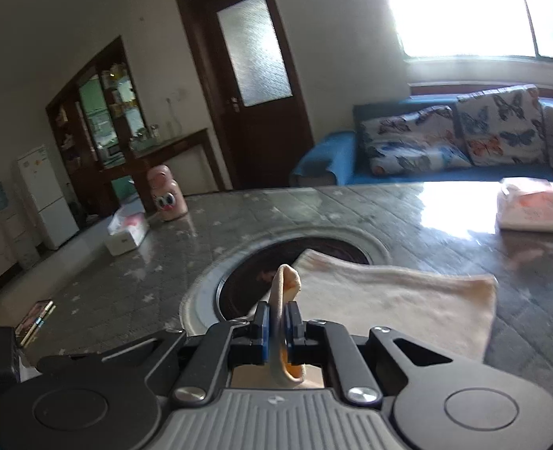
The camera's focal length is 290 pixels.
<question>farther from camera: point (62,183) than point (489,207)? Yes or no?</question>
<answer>Yes.</answer>
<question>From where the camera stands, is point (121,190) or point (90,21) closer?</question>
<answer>Point (90,21).</answer>
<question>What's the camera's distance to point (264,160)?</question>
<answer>Around 255 centimeters.</answer>
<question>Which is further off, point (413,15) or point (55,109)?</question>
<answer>Point (55,109).</answer>
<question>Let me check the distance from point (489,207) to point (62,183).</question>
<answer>Around 486 centimeters.</answer>
